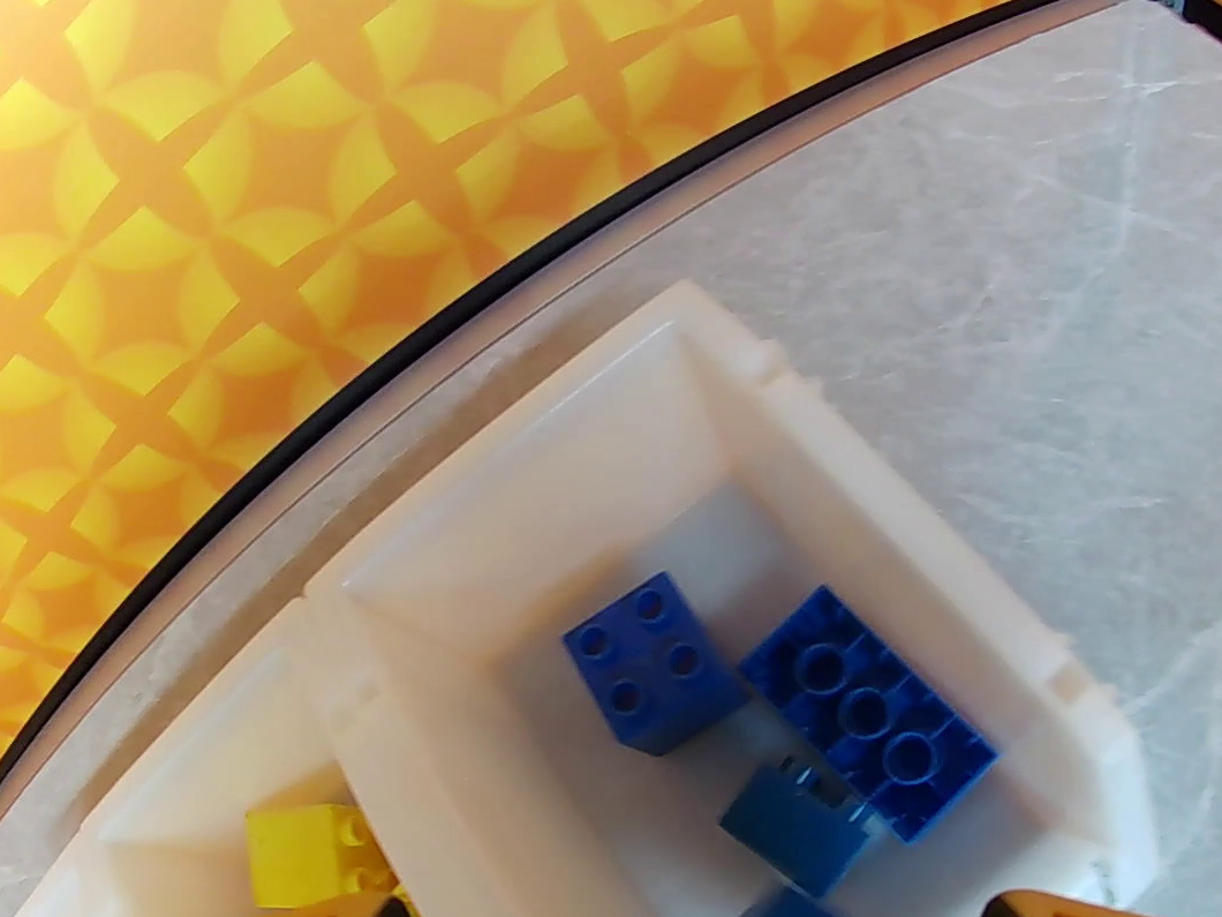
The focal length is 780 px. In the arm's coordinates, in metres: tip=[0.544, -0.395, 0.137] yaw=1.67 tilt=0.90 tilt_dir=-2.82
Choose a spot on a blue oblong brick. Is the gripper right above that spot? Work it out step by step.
Blue oblong brick: pixel (869, 712)
Spot straight below the gripper: (748, 872)
Gap right in the image: about 0.034 m
Gap up in the image: about 0.039 m
Image right, in the arm's axes = (cos(yaw), sin(yaw)) = (cos(1.67), sin(1.67)) = (-0.099, 0.995)
Image up, in the arm's axes = (-sin(yaw), cos(yaw)) = (-0.995, -0.099)
Move = gap right * image right + gap up * image up = 0.034 * (-0.099, 0.995) + 0.039 * (-0.995, -0.099) = (-0.042, 0.030) m
Goal = tip + move = (0.544, -0.395) + (-0.042, 0.030) = (0.502, -0.365) m
Distance to move = sqrt((-0.042)^2 + 0.030^2) = 0.052 m
Lined up (within 0.02 m)? 0.052 >= 0.02, so no
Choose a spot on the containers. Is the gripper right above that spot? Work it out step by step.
Containers: pixel (495, 573)
Spot straight below the gripper: (748, 872)
Gap right in the image: about -0.058 m
Gap up in the image: about 0.076 m
Image right, in the arm's axes = (cos(yaw), sin(yaw)) = (cos(1.67), sin(1.67)) = (-0.099, 0.995)
Image up, in the arm's axes = (-sin(yaw), cos(yaw)) = (-0.995, -0.099)
Move = gap right * image right + gap up * image up = -0.058 * (-0.099, 0.995) + 0.076 * (-0.995, -0.099) = (-0.070, -0.065) m
Goal = tip + move = (0.544, -0.395) + (-0.070, -0.065) = (0.474, -0.460) m
Distance to move = sqrt((-0.070)^2 + (-0.065)^2) = 0.096 m
Lined up (within 0.02 m)? 0.096 >= 0.02, so no
